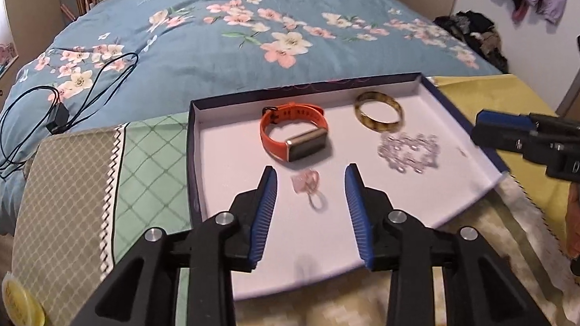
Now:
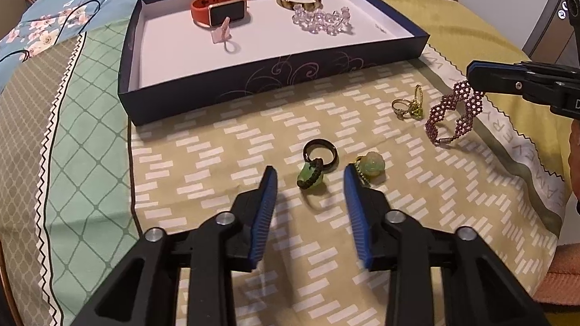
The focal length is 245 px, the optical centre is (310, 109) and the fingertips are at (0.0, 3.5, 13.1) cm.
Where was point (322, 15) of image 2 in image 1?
[407, 142]
